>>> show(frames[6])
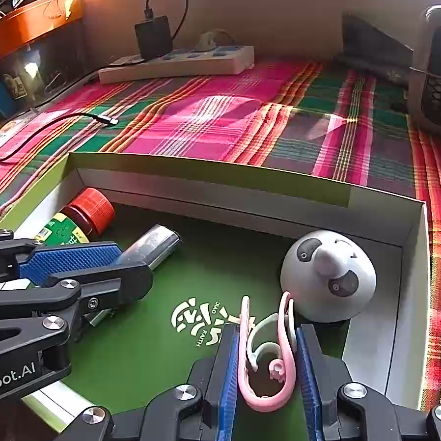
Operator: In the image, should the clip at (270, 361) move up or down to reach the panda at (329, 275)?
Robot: Up.
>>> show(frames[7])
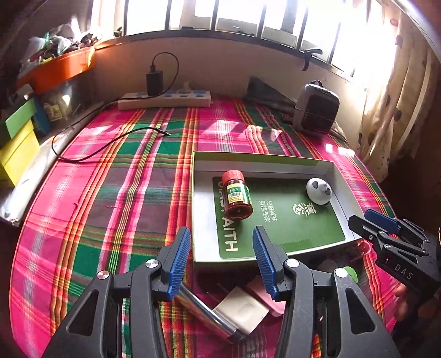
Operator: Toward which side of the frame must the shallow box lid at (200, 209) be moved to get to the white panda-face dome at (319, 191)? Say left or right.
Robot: Right.
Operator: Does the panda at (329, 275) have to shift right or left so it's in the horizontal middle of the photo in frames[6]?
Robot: Left.
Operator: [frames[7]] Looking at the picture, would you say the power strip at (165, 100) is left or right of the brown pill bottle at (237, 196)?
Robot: Left.
